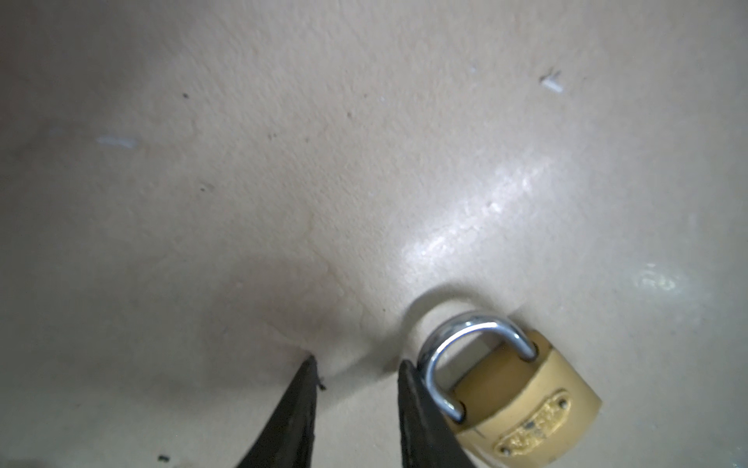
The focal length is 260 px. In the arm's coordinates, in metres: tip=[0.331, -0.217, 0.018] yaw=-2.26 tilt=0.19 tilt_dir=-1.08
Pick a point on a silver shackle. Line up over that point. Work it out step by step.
Silver shackle: pixel (471, 322)
Where the gripper would land: (356, 367)
Offset right in the picture ≈ 0.037 m
Offset up in the picture ≈ 0.023 m
Picture right, in the arm's axes = (cos(yaw), sin(yaw)) = (cos(-2.26), sin(-2.26)) = (-0.636, -0.772)
Picture up, in the arm's axes = (-sin(yaw), cos(yaw)) = (0.772, -0.636)
Move = offset right · picture right + offset up · picture up = 0.037 · (-0.636, -0.772) + 0.023 · (0.772, -0.636) = (-0.006, -0.043) m
New position = tip + move = (0.331, -0.217) + (-0.006, -0.043) = (0.325, -0.260) m
Length of the move = √((-0.006)² + (-0.043)²) = 0.043 m
Lined up to begin with (within 0.02 m)? 0.043 ≥ 0.02, so no
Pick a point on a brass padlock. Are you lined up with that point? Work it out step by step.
Brass padlock: pixel (520, 408)
Where the gripper would land: (356, 367)
Offset right in the picture ≈ 0.056 m
Offset up in the picture ≈ -0.006 m
Picture right, in the arm's axes = (cos(yaw), sin(yaw)) = (cos(-2.26), sin(-2.26)) = (-0.636, -0.772)
Picture up, in the arm's axes = (-sin(yaw), cos(yaw)) = (0.772, -0.636)
Move = offset right · picture right + offset up · picture up = 0.056 · (-0.636, -0.772) + (-0.006) · (0.772, -0.636) = (-0.040, -0.039) m
New position = tip + move = (0.331, -0.217) + (-0.040, -0.039) = (0.291, -0.256) m
Length of the move = √((-0.040)² + (-0.039)²) = 0.056 m
Lined up (within 0.02 m)? 0.056 ≥ 0.02, so no
